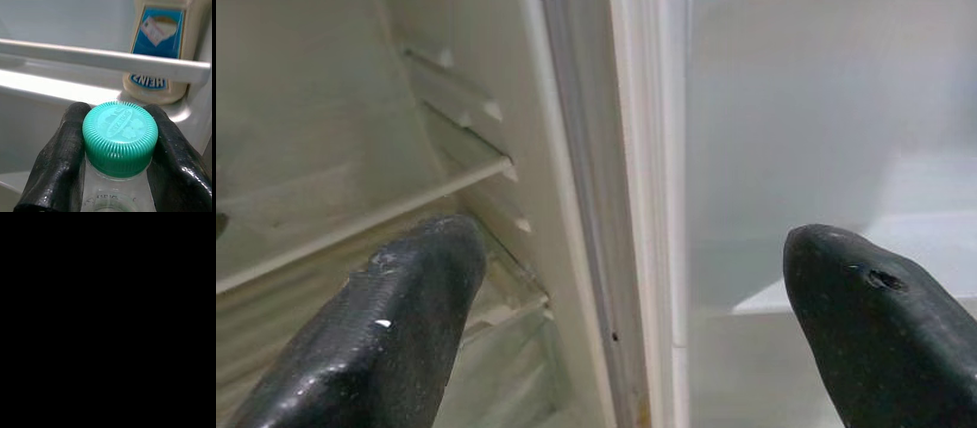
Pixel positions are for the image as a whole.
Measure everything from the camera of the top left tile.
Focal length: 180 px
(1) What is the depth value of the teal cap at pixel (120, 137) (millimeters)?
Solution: 66 mm
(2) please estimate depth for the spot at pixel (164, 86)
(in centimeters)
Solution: 15 cm
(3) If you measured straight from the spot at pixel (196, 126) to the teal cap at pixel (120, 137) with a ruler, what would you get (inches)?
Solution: 4 in
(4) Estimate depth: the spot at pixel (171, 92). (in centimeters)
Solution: 15 cm
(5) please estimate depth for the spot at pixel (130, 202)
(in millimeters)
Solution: 89 mm
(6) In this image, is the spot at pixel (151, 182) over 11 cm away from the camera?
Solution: No
